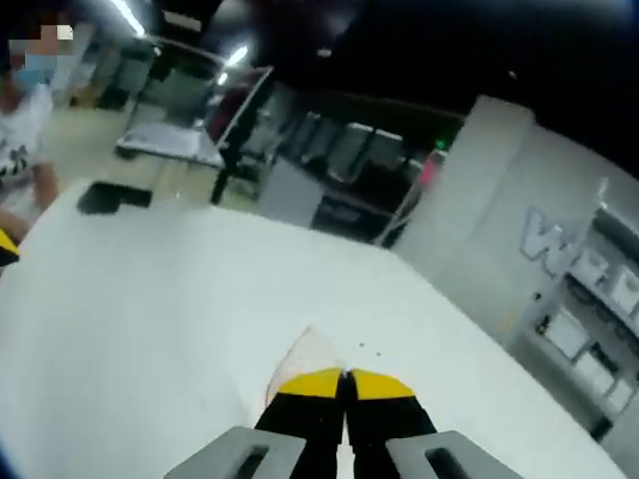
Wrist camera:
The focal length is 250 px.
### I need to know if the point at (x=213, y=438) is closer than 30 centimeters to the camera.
yes

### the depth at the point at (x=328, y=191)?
221.9 centimeters

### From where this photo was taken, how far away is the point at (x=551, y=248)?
157.9 centimeters

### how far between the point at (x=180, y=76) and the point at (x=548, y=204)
416.0 centimeters

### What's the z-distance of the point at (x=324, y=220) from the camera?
235.3 centimeters

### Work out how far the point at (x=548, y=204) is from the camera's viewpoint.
163.4 centimeters

